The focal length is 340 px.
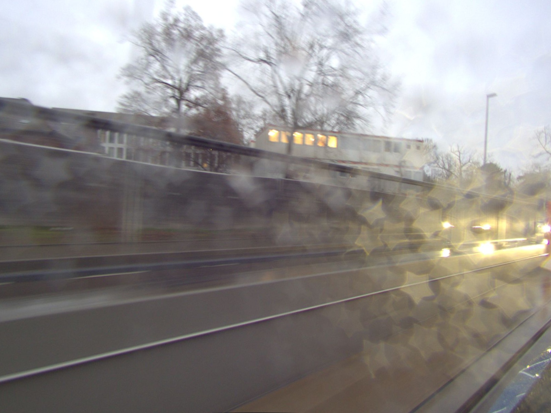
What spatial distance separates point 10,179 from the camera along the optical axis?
8265 millimetres

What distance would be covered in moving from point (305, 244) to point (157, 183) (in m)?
5.15

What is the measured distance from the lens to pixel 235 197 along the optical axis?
13079 mm

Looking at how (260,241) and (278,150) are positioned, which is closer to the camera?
(260,241)

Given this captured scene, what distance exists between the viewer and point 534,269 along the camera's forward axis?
843 centimetres

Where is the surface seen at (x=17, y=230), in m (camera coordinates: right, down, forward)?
(-6.21, 0.55, 7.89)

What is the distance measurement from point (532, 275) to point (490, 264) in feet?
8.02

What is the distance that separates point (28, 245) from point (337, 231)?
1179 cm

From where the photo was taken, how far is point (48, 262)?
6067 mm

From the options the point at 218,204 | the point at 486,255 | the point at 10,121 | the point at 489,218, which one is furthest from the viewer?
the point at 10,121

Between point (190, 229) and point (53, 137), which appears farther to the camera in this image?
point (53, 137)

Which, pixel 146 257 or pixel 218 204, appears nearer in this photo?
pixel 146 257

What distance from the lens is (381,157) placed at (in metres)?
35.5

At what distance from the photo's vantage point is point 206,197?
1219 cm

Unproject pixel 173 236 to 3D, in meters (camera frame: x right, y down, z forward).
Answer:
(-3.05, 0.87, 10.10)

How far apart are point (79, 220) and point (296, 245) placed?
6334 millimetres

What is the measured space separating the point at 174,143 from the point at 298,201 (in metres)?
29.7

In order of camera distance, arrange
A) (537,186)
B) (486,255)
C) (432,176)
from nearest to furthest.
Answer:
(486,255) → (537,186) → (432,176)

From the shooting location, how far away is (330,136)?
118ft

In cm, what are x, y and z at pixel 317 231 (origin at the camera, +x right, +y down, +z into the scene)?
(180, 104, 1485)

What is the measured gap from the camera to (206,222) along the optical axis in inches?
481

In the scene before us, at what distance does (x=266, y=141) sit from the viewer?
108 feet

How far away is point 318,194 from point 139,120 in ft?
31.4
